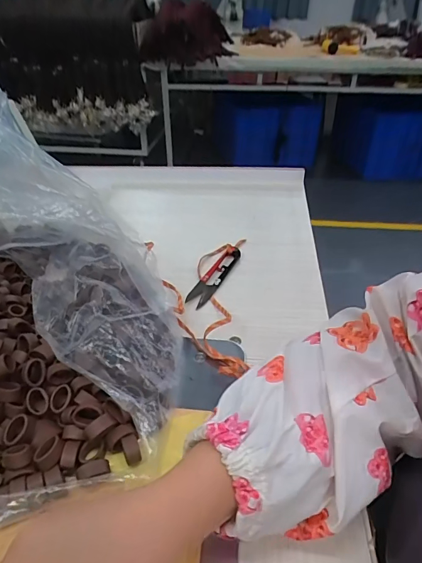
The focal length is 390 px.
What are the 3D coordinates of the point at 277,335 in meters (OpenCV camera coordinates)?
(0.063, 0.051, 0.369)

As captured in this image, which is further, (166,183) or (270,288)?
(166,183)

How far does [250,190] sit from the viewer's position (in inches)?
23.97

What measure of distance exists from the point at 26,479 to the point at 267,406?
0.161 m

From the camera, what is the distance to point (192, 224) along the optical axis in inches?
21.67

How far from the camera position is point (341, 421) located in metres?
0.220

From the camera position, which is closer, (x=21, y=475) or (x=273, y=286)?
(x=21, y=475)

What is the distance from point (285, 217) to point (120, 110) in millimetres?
2117

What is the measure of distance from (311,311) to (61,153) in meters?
2.594

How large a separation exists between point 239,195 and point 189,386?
14.29 inches

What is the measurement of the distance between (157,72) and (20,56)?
2.560 feet

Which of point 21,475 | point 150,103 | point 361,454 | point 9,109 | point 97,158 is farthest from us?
point 97,158

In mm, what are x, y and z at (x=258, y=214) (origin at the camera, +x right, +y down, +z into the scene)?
(66, -94, 551)

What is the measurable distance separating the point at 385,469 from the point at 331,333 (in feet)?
0.287

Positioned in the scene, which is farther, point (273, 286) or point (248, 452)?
point (273, 286)

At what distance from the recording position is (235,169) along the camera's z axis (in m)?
0.625

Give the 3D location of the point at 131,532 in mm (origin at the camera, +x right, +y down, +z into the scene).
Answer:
(-35, 111, 174)

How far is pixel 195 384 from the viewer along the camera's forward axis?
1.059ft

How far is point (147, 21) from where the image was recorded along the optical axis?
2.006 metres

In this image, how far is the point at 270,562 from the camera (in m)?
0.227

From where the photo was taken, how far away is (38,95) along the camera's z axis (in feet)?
8.054

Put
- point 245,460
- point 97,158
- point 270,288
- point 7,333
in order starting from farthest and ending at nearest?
point 97,158, point 270,288, point 7,333, point 245,460

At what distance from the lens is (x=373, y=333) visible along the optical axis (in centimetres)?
25.5
